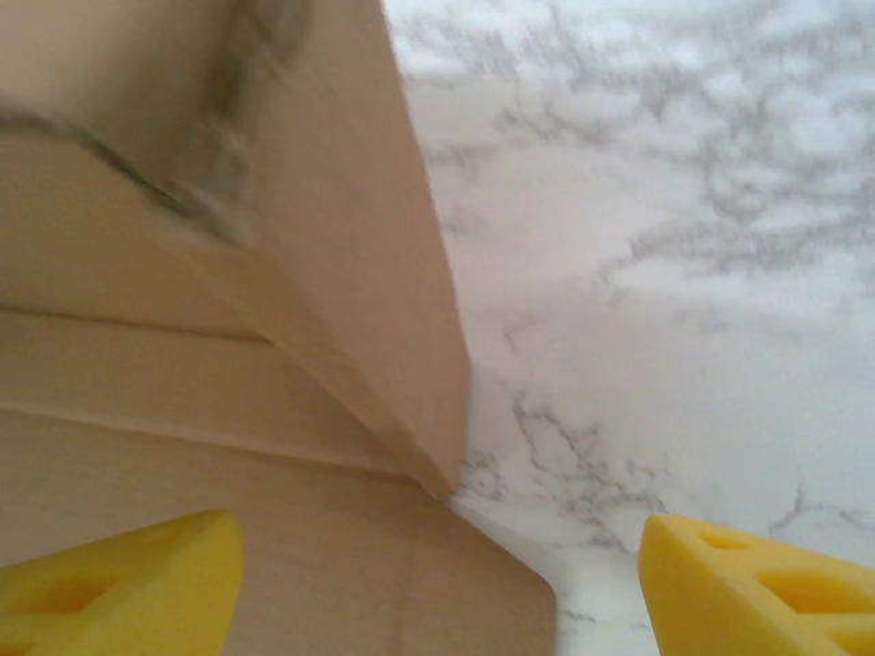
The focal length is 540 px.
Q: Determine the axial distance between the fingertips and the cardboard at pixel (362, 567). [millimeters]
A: The cardboard at pixel (362, 567) is 60 millimeters ahead.
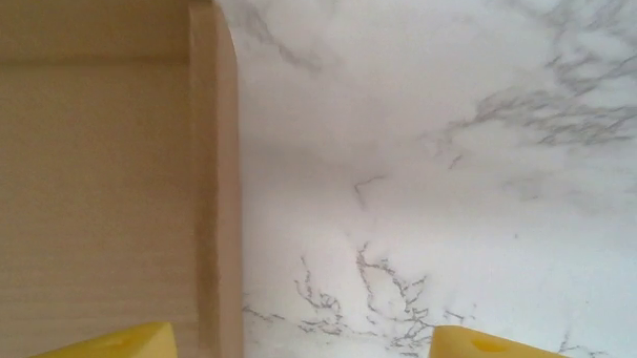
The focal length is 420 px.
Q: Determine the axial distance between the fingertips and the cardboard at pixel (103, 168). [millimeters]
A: The cardboard at pixel (103, 168) is 86 millimeters ahead.
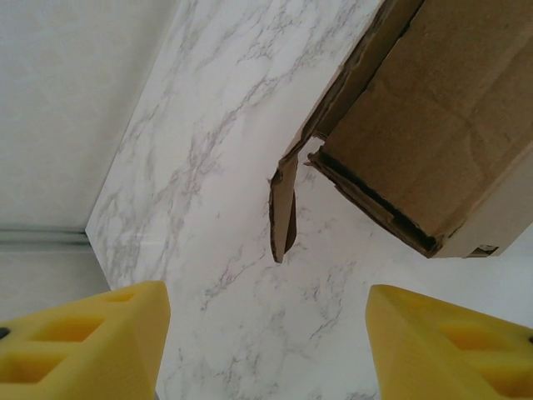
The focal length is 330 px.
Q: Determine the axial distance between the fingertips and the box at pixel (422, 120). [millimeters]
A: The box at pixel (422, 120) is 20 millimeters ahead.
